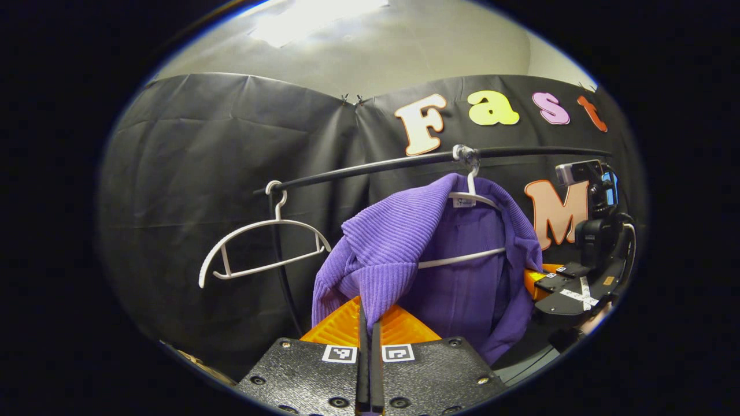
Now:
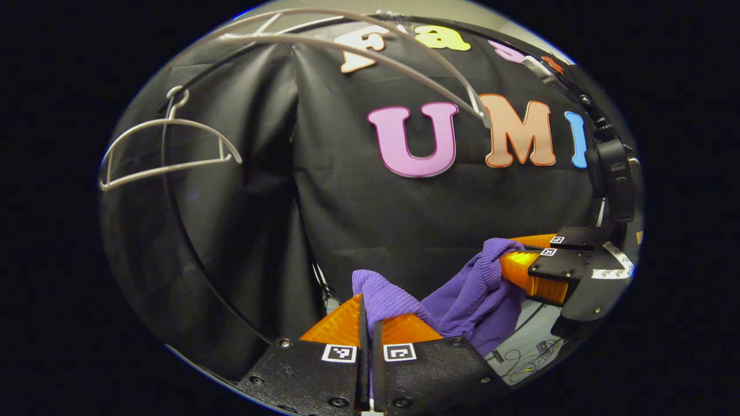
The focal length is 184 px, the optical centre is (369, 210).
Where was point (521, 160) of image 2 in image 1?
[558, 242]
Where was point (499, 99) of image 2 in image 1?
[544, 184]
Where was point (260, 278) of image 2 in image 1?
hidden
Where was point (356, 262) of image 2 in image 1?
hidden
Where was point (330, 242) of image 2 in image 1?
hidden
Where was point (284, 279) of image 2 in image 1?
hidden
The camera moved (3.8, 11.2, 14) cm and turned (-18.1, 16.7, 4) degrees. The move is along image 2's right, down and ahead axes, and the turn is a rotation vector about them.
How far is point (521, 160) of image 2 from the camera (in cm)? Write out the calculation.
In image 1: (558, 242)
Lens distortion: too large to triangulate
Estimated depth ~ 42.3 cm
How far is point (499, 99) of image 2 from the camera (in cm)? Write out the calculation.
In image 1: (544, 184)
Lens distortion: too large to triangulate
Estimated depth ~ 37.1 cm
